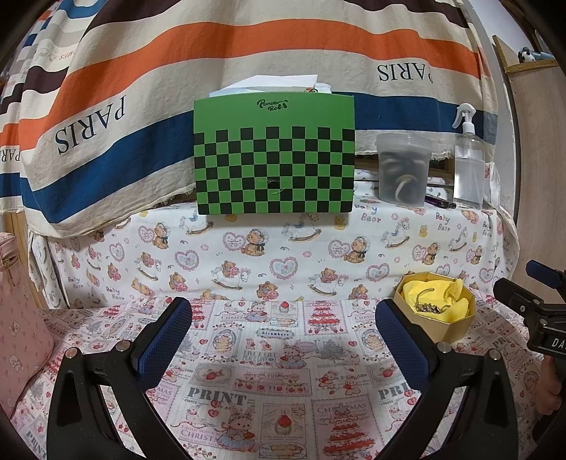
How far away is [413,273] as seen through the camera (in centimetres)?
28.6

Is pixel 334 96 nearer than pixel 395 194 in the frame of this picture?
Yes

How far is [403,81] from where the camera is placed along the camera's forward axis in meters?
0.264

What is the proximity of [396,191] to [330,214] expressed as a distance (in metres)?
0.116

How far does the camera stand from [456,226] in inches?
10.27

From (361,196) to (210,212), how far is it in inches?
9.38

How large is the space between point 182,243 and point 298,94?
0.754 ft

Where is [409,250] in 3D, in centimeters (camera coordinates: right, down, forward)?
(18.4, 2.1, 27.5)

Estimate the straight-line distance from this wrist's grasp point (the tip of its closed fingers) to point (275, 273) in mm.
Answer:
153

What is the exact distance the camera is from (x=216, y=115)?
0.195m

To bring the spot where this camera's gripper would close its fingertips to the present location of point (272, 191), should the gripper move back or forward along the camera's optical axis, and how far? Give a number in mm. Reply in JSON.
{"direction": "forward", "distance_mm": 95}

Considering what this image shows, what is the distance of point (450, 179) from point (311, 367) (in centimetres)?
46.4

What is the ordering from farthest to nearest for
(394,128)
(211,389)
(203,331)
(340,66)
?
(394,128) > (340,66) > (203,331) > (211,389)

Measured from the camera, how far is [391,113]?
1.006 ft

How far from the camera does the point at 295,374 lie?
0.184 m

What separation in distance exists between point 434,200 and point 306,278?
0.829 feet

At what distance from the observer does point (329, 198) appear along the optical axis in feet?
0.751

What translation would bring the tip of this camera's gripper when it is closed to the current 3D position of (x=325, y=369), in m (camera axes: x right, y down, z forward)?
(0.045, 0.100, 0.057)

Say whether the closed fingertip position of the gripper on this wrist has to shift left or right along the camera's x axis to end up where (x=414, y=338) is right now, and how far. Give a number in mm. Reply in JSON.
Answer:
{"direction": "right", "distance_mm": 51}

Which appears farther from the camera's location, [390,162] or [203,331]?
[390,162]

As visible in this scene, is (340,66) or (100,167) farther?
(340,66)

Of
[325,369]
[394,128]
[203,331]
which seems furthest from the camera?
[394,128]

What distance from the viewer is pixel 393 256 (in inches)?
10.89

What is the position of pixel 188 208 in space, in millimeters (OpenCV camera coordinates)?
(-122, -36, 264)

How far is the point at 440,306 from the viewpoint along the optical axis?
9.35 inches

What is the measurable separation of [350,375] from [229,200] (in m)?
0.223

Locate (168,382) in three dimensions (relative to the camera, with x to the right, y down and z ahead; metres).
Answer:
(-0.111, 0.142, 0.155)
